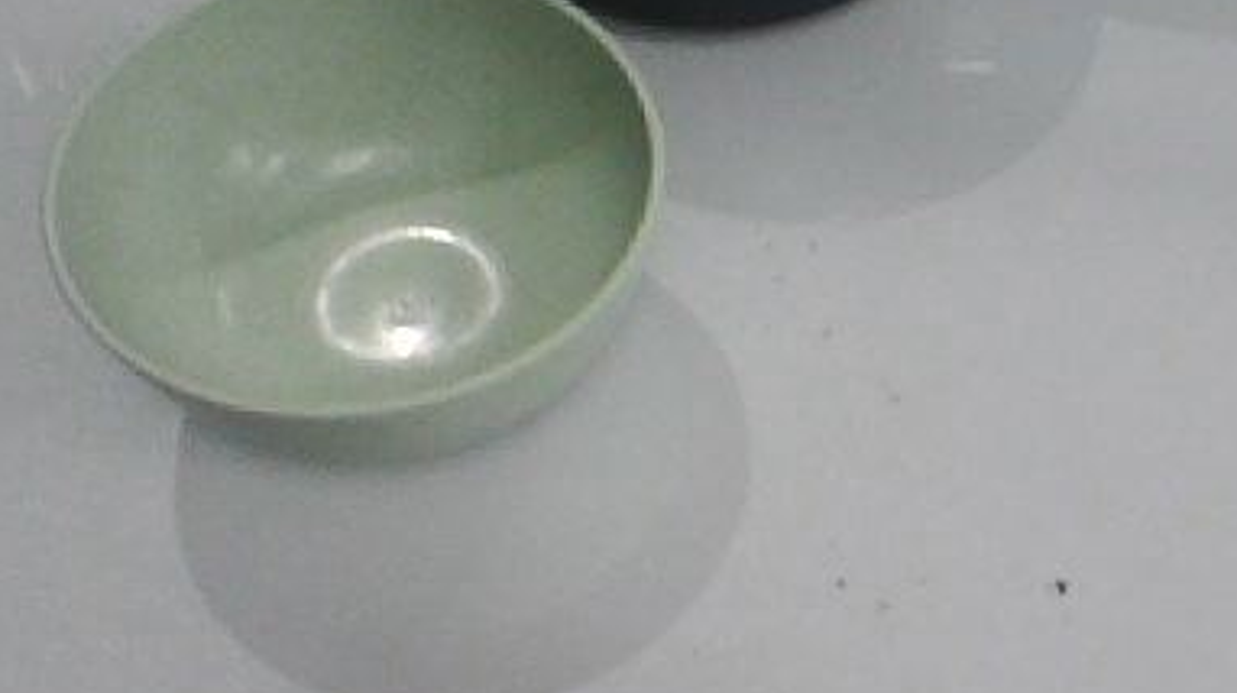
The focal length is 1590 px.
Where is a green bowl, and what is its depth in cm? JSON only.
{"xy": [348, 208], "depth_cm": 43.0}
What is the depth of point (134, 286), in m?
0.38
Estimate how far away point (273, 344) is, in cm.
40.6
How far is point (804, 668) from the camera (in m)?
0.37
